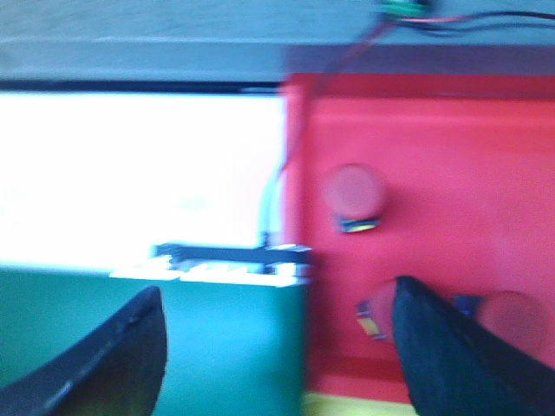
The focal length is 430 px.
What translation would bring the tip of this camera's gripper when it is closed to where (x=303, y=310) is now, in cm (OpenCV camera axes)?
(1.6, 4.1, 16.0)

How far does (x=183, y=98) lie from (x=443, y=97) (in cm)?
22.5

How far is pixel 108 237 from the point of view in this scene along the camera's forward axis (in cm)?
36.6

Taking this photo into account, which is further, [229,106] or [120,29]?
[229,106]

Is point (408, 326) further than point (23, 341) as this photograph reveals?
No

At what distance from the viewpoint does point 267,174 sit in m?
0.363

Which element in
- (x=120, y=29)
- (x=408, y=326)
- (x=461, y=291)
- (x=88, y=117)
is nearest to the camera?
(x=408, y=326)

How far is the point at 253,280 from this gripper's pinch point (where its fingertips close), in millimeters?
162

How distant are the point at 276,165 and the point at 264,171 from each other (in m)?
0.012

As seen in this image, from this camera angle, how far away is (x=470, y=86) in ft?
1.106

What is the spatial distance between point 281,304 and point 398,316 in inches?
6.60

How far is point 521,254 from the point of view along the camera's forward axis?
12.83 inches

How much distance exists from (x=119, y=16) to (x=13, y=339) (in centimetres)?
23.1

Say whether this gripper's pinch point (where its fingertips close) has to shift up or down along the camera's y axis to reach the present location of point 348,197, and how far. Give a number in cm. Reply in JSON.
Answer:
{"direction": "up", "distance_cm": 3.3}

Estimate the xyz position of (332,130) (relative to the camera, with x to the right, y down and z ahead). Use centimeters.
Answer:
(4.9, -5.8, 36.4)

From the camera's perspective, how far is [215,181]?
36.7cm

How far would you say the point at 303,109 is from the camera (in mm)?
352

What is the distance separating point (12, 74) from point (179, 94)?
154 mm

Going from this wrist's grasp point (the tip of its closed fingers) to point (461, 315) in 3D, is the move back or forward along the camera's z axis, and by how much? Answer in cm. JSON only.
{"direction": "back", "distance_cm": 2.8}

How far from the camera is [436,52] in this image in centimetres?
28.5

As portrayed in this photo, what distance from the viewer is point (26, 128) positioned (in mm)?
397

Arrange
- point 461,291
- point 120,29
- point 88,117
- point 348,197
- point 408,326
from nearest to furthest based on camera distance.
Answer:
point 408,326 → point 348,197 → point 120,29 → point 461,291 → point 88,117

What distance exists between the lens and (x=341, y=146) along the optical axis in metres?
0.360

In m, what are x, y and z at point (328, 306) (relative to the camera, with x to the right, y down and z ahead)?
(0.041, 0.084, 0.332)

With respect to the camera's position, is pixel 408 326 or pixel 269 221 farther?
pixel 269 221

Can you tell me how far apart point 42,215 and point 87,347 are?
13.35 inches

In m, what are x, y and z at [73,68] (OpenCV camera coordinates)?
(-0.163, -0.105, 0.349)
